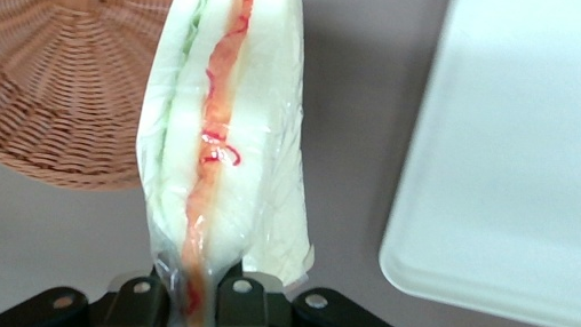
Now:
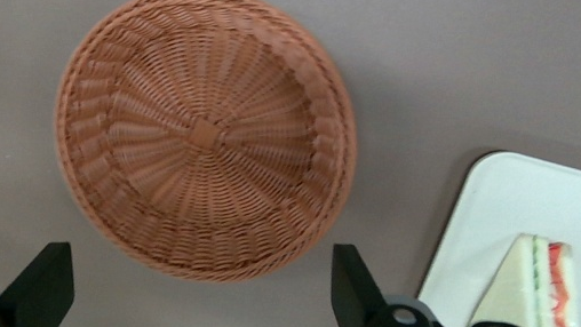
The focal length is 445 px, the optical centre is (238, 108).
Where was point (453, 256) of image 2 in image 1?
[439, 132]
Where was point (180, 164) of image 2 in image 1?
[54, 37]
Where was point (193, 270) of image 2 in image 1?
[82, 174]
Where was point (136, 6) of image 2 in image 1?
out of view
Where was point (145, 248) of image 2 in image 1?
[22, 152]
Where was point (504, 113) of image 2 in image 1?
out of view
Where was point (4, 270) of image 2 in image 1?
out of view
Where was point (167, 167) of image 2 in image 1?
[41, 44]
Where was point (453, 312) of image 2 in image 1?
[445, 211]
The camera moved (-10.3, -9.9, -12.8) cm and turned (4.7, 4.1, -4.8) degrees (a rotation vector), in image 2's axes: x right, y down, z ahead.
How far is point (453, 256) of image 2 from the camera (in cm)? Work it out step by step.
In image 1: (439, 132)
Lens distortion: small
Without the rotation = (439, 132) rotated by (-4.7, -4.1, 4.8) degrees = (399, 183)
Parallax in y = 183 − 256 = -73 px
Pixels from centre = 183 − 108 = 75 px
Depth = (focal length × move down − pixels from centre × move ahead) / parallax = (445 × (-9.9) − 75 × (-12.8)) / (-73) = (-4405.5 − (-960)) / (-73) = -3445.5 / (-73) = 47.2 cm
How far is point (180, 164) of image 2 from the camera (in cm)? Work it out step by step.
In image 1: (54, 37)
Lens distortion: small
Without the rotation = (54, 37) rotated by (-4.7, -4.1, 4.8) degrees = (23, 56)
Parallax in x = 23 − 180 = -157 px
Pixels from centre = 23 − 238 = -215 px
Depth = (focal length × move right − pixels from centre × move ahead) / parallax = (445 × (-10.3) − (-215) × (-12.8)) / (-157) = (-4583.5 − 2752) / (-157) = -7335.5 / (-157) = 46.7 cm
